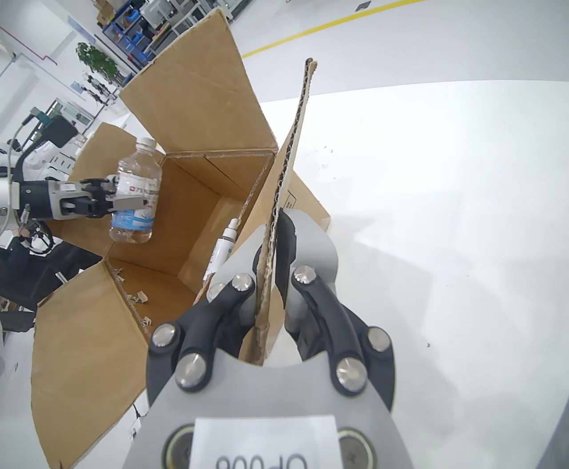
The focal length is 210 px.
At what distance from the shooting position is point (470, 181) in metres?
0.249

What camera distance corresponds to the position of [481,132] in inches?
10.30

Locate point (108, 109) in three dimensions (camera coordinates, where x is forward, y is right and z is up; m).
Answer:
(5.615, -4.576, 3.281)

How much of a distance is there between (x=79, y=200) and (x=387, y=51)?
5.979ft

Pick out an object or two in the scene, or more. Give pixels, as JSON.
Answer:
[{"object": "water bottle", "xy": [138, 221]}]

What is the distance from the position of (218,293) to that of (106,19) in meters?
6.707

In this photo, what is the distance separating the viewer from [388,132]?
34.3 cm

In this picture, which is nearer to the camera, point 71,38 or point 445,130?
point 445,130

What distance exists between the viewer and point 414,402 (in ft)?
0.654

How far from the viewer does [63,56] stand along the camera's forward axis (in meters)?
4.459

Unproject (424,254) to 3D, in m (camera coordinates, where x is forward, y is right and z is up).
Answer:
(0.248, 0.181, -0.032)

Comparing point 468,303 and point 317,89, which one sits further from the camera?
point 317,89

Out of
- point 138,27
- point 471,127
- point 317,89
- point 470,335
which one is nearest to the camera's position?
point 470,335

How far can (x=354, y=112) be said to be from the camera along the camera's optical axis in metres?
0.402

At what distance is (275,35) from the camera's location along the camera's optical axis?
7.849ft

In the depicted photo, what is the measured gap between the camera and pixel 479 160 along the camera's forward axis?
0.825 ft

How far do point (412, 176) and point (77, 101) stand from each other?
7.817m

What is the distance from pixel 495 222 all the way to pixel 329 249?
0.838ft
